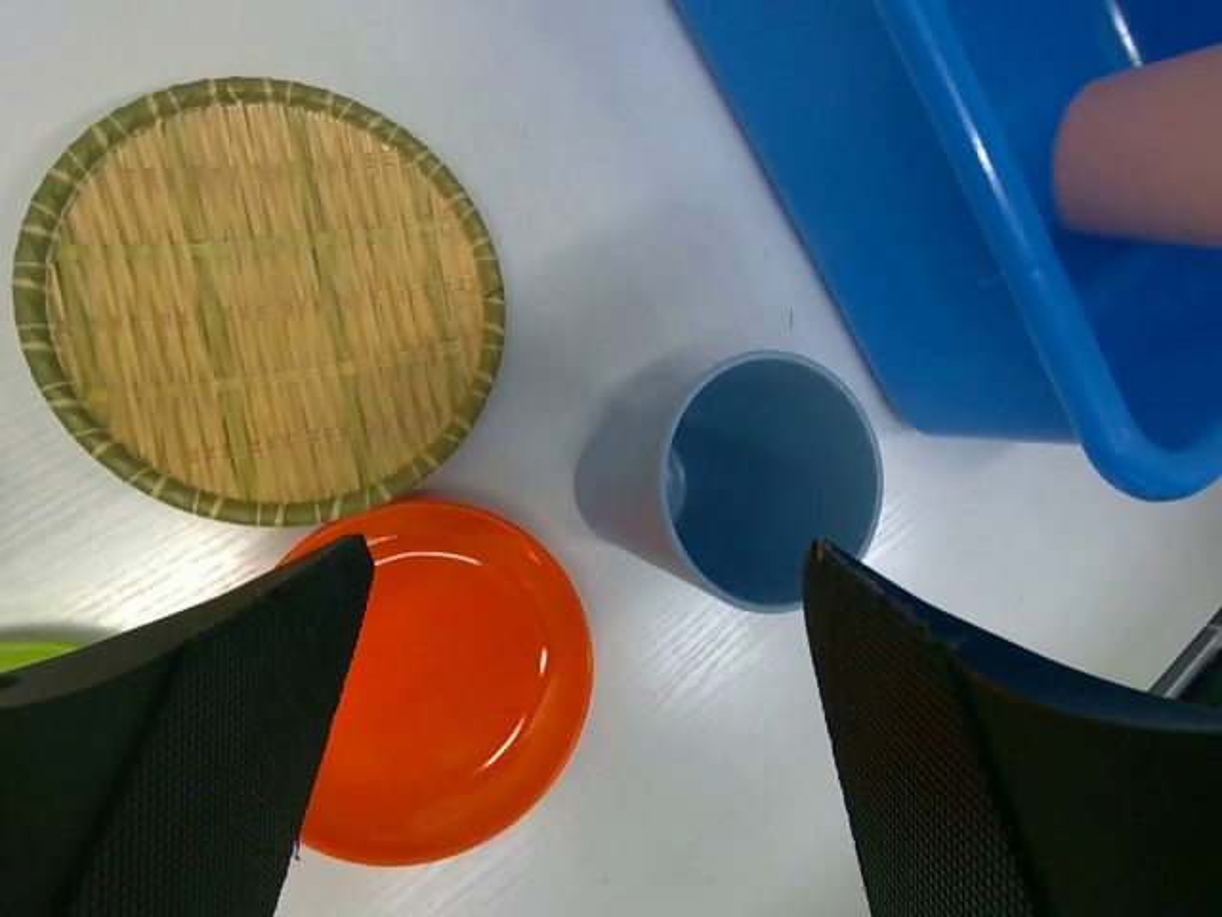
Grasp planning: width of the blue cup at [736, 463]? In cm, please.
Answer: approx. 8.5 centimetres
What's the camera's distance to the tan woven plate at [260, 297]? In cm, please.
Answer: approx. 30.3 centimetres
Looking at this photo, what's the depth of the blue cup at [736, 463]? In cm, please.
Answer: approx. 33.5 centimetres
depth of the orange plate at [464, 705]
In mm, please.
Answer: approx. 326 millimetres
